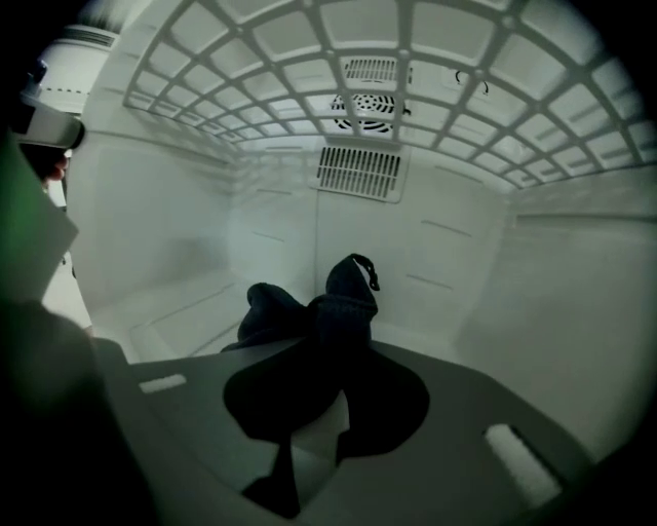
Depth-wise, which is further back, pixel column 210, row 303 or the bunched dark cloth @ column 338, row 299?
Pixel column 210, row 303

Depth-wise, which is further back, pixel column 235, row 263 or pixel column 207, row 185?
Pixel column 235, row 263

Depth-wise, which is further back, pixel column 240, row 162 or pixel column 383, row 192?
Pixel column 240, row 162

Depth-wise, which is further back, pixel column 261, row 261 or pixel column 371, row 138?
Pixel column 261, row 261

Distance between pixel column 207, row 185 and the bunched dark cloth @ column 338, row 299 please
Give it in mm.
216 mm

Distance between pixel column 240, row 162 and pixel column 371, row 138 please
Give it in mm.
187 mm

